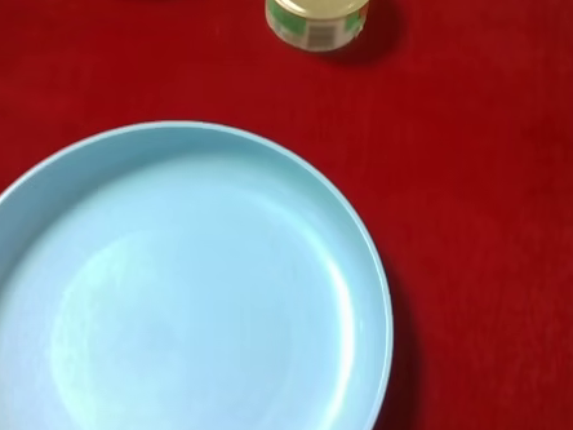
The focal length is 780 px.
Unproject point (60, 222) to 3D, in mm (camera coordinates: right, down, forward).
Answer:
(-117, 4, 404)

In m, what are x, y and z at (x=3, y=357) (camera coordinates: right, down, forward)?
(-0.135, 0.068, 0.376)

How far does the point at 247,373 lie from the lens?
15.00 inches

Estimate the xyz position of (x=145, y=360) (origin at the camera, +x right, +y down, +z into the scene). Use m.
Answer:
(-0.068, 0.071, 0.382)

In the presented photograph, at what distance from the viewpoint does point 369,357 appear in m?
0.368

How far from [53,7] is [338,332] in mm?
259

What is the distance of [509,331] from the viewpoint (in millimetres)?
399

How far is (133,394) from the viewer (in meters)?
0.376

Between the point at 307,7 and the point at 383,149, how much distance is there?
0.089 m

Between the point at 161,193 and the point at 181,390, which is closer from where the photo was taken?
the point at 181,390

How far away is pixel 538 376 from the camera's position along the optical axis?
39.1cm

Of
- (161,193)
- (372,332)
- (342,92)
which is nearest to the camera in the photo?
(372,332)

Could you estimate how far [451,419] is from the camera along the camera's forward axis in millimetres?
381

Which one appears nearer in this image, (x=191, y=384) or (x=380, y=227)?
(x=191, y=384)

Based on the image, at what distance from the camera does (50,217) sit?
1.315 ft

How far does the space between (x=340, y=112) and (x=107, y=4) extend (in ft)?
0.512

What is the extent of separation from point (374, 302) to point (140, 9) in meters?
0.230

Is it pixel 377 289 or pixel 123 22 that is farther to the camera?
pixel 123 22

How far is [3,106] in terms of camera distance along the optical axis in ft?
1.438

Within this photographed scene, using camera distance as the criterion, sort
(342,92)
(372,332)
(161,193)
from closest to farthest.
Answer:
(372,332) < (161,193) < (342,92)

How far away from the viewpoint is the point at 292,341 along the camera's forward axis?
387mm

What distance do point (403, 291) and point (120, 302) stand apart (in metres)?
0.143

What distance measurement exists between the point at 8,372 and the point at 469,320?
8.88 inches
